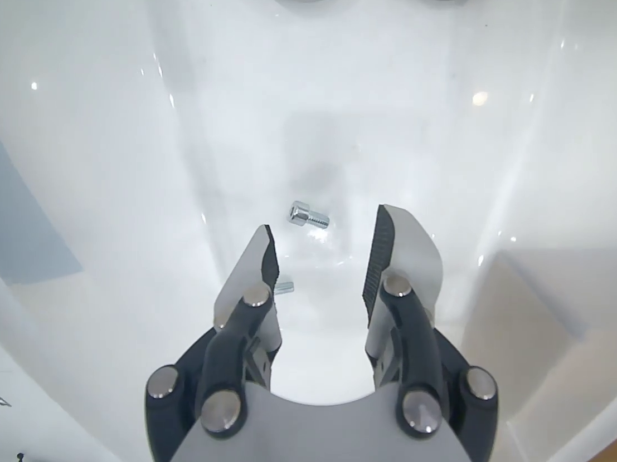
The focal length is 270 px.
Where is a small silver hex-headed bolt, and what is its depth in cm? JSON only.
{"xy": [301, 214], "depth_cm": 15.4}
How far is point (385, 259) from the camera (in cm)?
9.8
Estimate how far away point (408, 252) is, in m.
0.095
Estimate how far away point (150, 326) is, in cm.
20.5
